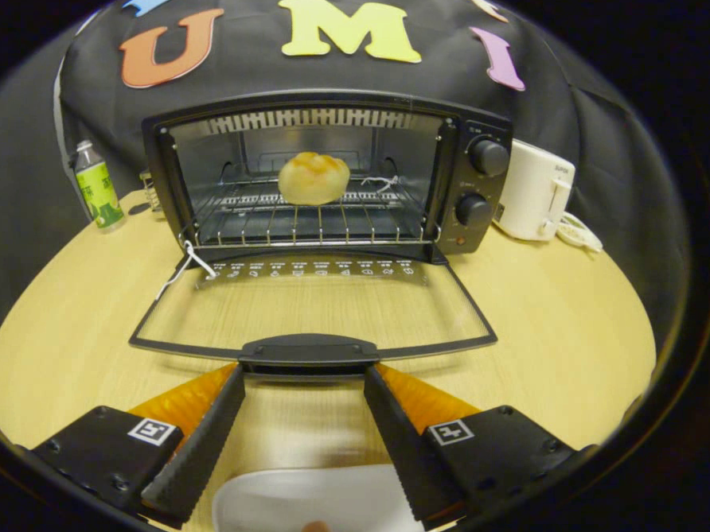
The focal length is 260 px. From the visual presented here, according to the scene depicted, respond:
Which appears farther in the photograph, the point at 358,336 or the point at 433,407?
the point at 358,336

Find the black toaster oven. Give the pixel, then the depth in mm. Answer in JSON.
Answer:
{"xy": [468, 160], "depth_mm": 199}

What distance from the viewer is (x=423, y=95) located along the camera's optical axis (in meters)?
0.483

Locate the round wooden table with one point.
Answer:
(548,335)

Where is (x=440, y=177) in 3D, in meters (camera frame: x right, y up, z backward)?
(0.080, 0.090, -0.216)

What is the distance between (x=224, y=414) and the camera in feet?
0.294

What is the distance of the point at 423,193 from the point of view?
244mm

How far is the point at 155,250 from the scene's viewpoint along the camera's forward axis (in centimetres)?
27.1

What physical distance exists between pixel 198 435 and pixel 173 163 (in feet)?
0.765

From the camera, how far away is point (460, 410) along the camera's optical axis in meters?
0.088

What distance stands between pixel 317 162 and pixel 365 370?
195 mm

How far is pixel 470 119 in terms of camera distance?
17.4 cm

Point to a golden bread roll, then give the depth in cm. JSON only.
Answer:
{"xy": [314, 177], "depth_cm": 21.7}

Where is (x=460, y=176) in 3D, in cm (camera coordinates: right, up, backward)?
(9.9, 9.1, -21.0)

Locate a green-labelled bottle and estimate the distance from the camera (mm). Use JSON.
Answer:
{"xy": [98, 185], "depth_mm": 249}

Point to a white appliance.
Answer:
(536, 188)

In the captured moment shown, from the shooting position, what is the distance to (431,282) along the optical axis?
261 mm

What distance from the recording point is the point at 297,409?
14.4cm

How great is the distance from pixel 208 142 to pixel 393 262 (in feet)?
0.872

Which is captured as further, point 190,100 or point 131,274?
point 190,100

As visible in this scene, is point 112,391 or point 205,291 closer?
point 112,391

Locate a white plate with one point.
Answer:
(309, 506)

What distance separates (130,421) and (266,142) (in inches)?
16.85
